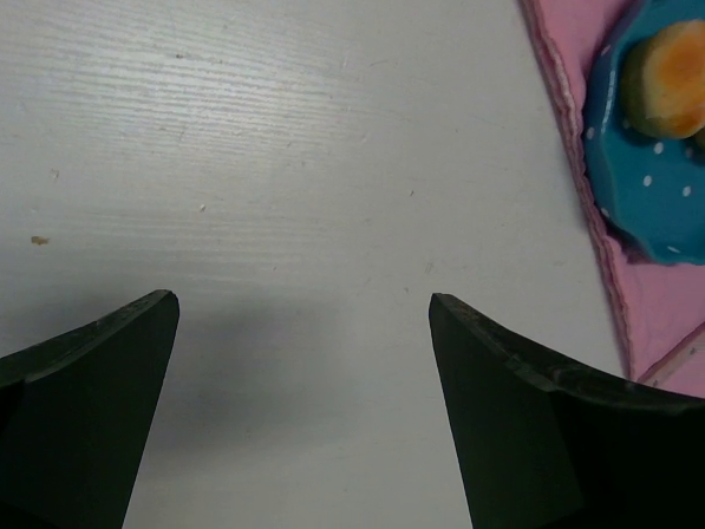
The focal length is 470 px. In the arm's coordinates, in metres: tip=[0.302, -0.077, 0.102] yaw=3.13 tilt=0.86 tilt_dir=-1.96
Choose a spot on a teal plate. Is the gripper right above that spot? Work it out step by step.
Teal plate: pixel (648, 181)
Where the gripper would land: (238, 266)
Gap right in the picture ≈ 0.280 m
Gap up in the picture ≈ 0.046 m
Picture right, in the arm's axes = (cos(yaw), sin(yaw)) = (cos(3.13), sin(3.13)) = (-1.000, 0.012)
Picture up, in the arm's axes = (-sin(yaw), cos(yaw)) = (-0.012, -1.000)
Move = gap right × picture right + gap up × picture up = 0.280 × (-1.000, 0.012) + 0.046 × (-0.012, -1.000) = (-0.281, -0.043) m
Target = tip + move = (0.302, -0.077) + (-0.281, -0.043) = (0.021, -0.120) m
Distance to move = √((-0.281)² + (-0.043)²) = 0.284 m
Lined up (within 0.02 m)? 0.284 ≥ 0.02, so no
